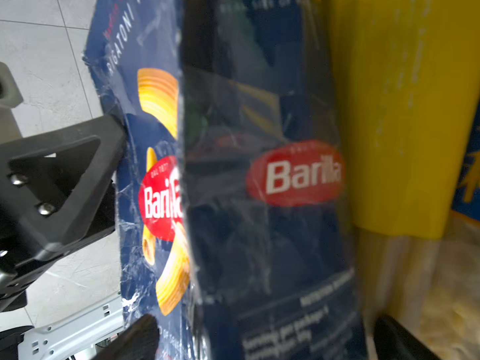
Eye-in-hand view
the blue spaghetti pack at (213, 77) horizontal side vs hand: left
